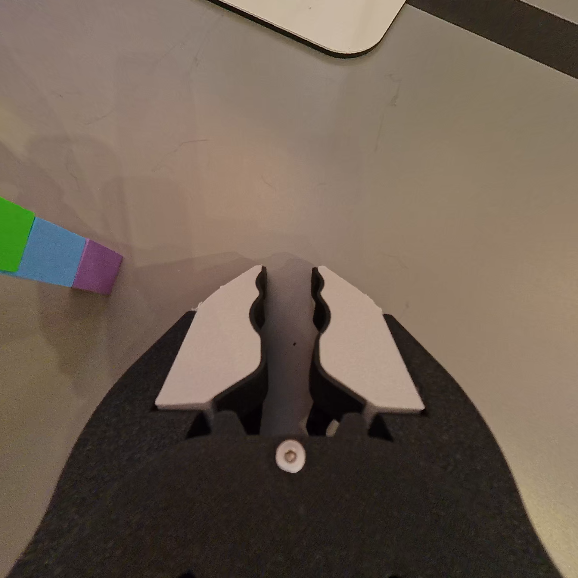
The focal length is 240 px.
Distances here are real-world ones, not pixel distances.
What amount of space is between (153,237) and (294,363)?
115 mm

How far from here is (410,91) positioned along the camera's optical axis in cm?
17.1

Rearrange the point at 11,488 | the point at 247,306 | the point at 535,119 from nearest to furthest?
the point at 247,306, the point at 11,488, the point at 535,119

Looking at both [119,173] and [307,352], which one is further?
[119,173]

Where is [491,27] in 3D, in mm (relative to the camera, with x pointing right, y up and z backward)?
(151, 194, -180)

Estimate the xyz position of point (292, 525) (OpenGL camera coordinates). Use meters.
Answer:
(0.001, -0.040, -0.041)

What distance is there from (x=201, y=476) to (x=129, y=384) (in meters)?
0.035

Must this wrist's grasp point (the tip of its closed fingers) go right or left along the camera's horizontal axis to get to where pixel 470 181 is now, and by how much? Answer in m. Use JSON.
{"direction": "right", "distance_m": 0.117}

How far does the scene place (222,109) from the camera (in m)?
0.168

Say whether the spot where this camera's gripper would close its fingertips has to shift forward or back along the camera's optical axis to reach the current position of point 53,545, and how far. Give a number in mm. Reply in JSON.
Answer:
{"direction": "back", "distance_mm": 102}

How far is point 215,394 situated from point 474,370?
144 mm

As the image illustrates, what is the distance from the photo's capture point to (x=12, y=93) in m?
0.170

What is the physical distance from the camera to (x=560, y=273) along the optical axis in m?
0.146

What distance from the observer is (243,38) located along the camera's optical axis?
7.06 inches

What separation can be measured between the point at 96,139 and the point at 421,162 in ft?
0.716

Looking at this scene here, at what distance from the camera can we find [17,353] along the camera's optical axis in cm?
13.8

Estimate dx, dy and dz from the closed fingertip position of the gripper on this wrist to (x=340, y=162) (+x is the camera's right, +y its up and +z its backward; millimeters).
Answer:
(33, 73, -18)

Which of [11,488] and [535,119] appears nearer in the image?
[11,488]

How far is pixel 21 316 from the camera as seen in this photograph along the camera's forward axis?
14.1 cm

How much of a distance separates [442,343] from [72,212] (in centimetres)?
23.9

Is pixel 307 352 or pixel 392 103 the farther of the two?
pixel 392 103

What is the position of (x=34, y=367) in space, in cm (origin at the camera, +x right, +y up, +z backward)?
(-14.3, -4.4, -13.6)

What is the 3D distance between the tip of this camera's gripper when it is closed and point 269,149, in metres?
0.086

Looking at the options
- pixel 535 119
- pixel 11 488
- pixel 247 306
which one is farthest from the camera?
pixel 535 119

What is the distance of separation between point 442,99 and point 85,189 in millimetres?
249

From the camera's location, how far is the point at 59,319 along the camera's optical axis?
0.463ft

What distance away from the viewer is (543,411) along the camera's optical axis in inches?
5.17
